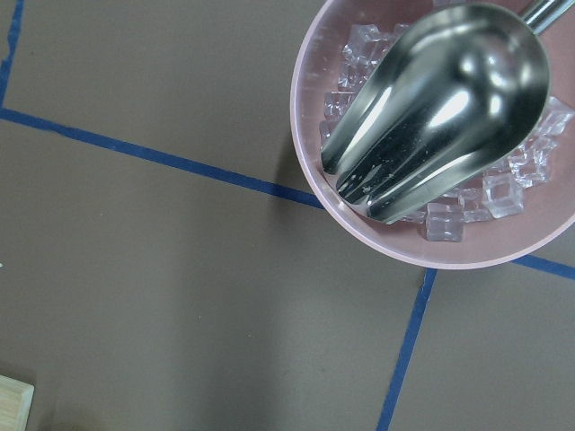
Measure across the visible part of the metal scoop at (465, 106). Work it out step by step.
Physical size ~ 9.8 cm
Endpoints: (398, 39), (510, 151)
Apparent size = sqrt((510 - 398)**2 + (151 - 39)**2) = 158 px
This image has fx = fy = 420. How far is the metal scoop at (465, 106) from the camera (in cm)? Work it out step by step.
Distance = focal length * physical size / apparent size = 420 * 9.8 / 158 = 26.1 cm
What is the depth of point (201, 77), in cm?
35.4
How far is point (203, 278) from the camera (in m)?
0.363
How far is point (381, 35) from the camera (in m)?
0.302
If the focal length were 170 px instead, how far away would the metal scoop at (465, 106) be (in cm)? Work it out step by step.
Distance = focal length * physical size / apparent size = 170 * 9.8 / 158 = 10.5 cm
